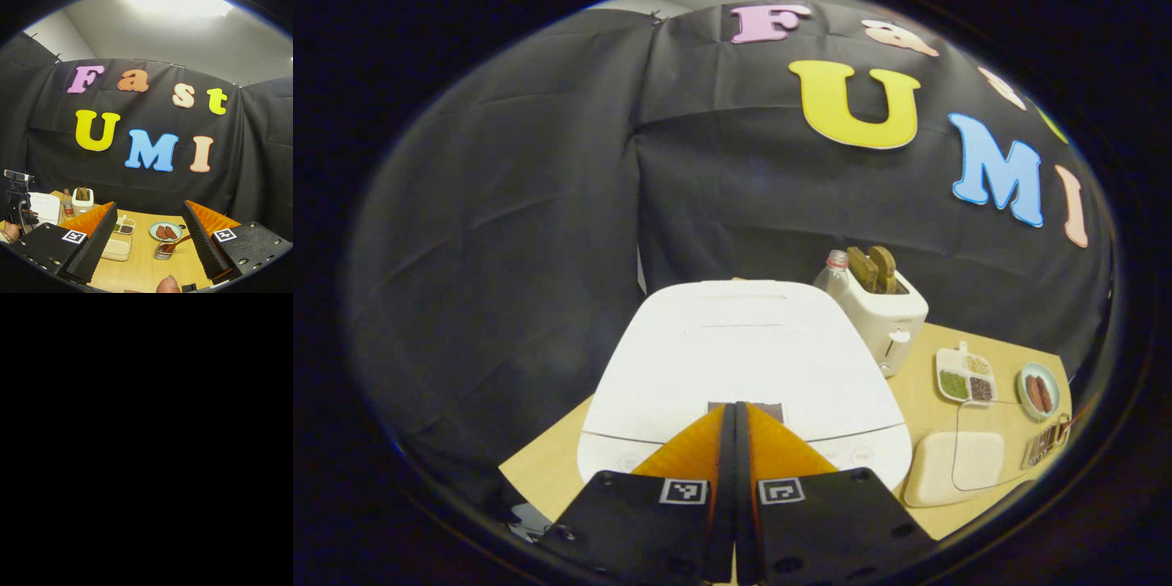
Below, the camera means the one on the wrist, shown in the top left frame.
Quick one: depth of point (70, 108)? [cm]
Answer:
80.4
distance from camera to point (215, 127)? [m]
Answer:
0.922
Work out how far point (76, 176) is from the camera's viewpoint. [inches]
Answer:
32.9
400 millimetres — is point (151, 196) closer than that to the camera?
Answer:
no
